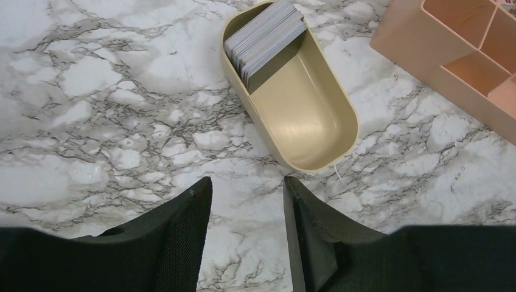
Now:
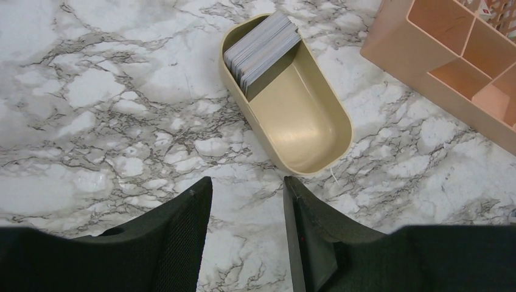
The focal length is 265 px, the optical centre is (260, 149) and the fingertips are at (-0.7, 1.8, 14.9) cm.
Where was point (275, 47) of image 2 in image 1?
[278, 36]
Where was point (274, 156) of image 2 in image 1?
[275, 151]
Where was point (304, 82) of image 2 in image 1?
[309, 74]
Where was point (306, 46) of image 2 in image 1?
[313, 36]
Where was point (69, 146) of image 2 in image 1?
[64, 137]
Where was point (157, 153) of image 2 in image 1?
[155, 145]
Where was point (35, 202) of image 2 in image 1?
[29, 193]
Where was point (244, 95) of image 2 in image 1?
[245, 86]
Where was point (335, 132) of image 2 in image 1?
[340, 128]
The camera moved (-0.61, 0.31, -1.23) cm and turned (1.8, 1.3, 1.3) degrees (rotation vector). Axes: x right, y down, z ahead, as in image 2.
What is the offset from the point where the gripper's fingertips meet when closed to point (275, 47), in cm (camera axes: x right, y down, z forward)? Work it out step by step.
Same point in image 1: (278, 36)
Lens distortion: small
With the camera's turn undone = (278, 36) rotated by (-1.8, -1.3, -1.3) degrees = (269, 46)
Disparity in x = 269 - 275 = -6 px, too small to triangulate
Depth by eye ≈ 28.1 cm
Right of the camera = (x - centre x) * depth / focal length = (275 - 260) * 28.1 / 265 = 1.6 cm
Down from the camera = (y - centre y) * depth / focal length = (47 - 149) * 28.1 / 265 = -10.8 cm
From the fingertips = (right, down, depth) - fingertips = (1.6, -10.8, 28.1) - (-0.7, 1.8, 14.9) = (2.3, -12.6, 13.2) cm
Would the fingertips close on that exact spot? no
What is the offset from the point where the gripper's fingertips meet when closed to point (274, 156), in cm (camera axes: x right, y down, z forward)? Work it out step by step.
Same point in image 1: (275, 151)
Lens distortion: small
With the camera's turn undone = (275, 151) rotated by (-1.8, -1.3, -1.3) degrees = (269, 159)
Disparity in x = 269 - 274 = -5 px, too small to triangulate
Depth by eye ≈ 29.8 cm
Right of the camera = (x - centre x) * depth / focal length = (274 - 260) * 29.8 / 265 = 1.6 cm
Down from the camera = (y - centre y) * depth / focal length = (156 - 149) * 29.8 / 265 = 0.8 cm
From the fingertips = (right, down, depth) - fingertips = (1.6, 0.8, 29.8) - (-0.7, 1.8, 14.9) = (2.3, -1.0, 14.9) cm
Would the fingertips close on that exact spot? no
